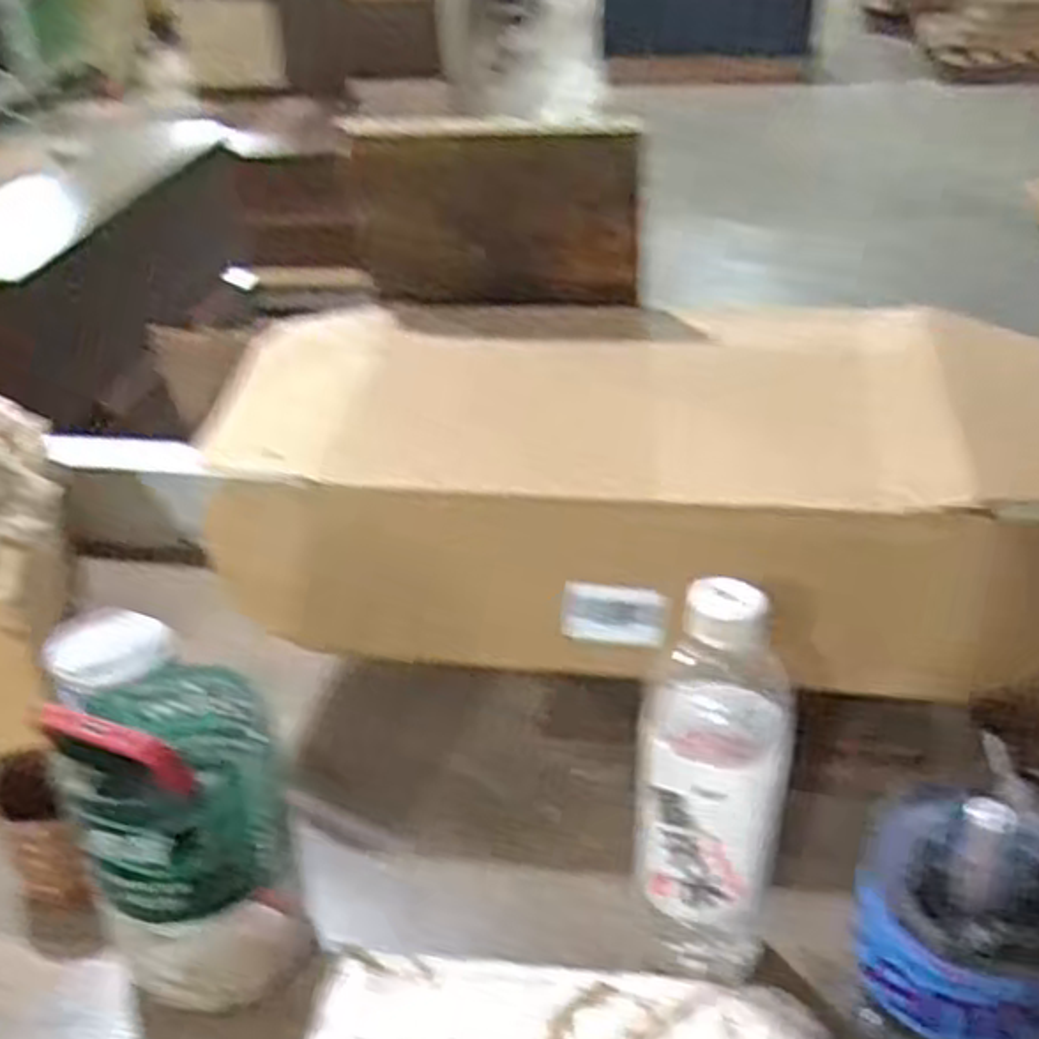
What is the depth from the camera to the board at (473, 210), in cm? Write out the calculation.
Opposite edges: (352, 210), (641, 210)
Real size across the view: about 20.6 cm
Apparent size = 641 - 352 = 289 px
Focal length: about 1160 px
Distance = focal length * real size / apparent size = 1160 * 20.6 / 289 = 82.7 cm
